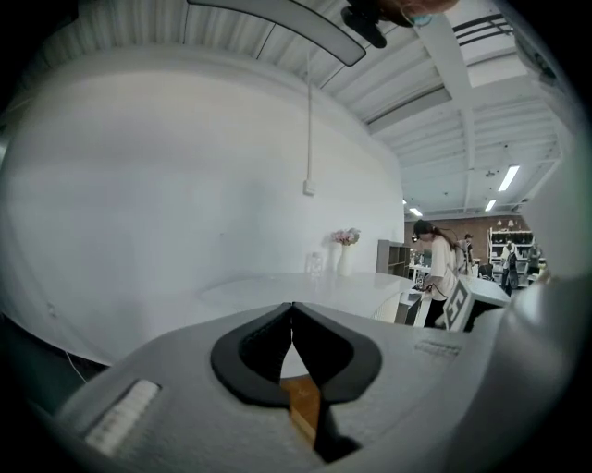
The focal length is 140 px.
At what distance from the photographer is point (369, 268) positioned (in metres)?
1.358

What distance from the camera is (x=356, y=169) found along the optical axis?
4.164ft

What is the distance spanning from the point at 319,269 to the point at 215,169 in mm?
839

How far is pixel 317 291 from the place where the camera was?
568 millimetres

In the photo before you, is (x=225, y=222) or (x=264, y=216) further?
(x=264, y=216)

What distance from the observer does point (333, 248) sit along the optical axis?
107.2 centimetres

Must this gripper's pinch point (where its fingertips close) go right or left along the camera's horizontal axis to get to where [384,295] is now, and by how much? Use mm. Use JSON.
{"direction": "right", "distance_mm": 381}

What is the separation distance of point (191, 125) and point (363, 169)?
5.056 ft

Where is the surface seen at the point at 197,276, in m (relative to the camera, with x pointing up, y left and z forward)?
(-0.213, 0.487, 0.599)

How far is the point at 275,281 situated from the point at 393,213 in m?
1.905

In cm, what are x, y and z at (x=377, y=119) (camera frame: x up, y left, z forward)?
(153.7, -110.9, 137.7)

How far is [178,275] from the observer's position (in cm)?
55.2

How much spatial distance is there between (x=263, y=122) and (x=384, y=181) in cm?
163.3

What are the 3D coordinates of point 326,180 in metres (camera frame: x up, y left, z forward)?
(0.428, -0.256, 1.049)

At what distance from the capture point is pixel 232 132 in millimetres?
684

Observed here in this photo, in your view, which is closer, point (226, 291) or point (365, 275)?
point (226, 291)

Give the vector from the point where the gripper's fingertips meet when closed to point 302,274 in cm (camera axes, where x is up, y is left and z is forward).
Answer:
(-20.3, -4.3, 74.4)

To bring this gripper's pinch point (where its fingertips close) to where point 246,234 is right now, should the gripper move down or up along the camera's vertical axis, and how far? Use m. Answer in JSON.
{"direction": "up", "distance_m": 0.054}

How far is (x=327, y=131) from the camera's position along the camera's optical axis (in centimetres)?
108.4

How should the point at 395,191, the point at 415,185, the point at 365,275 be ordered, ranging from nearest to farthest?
the point at 365,275 → the point at 395,191 → the point at 415,185

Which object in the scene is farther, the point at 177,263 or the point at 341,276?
the point at 341,276

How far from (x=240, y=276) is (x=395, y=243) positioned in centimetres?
176.0

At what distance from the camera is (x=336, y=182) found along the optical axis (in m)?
1.105

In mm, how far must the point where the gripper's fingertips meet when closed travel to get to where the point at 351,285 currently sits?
650

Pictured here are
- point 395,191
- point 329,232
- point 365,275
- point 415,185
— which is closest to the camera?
point 365,275

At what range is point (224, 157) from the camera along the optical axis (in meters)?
0.668

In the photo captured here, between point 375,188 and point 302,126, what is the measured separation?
1062 millimetres
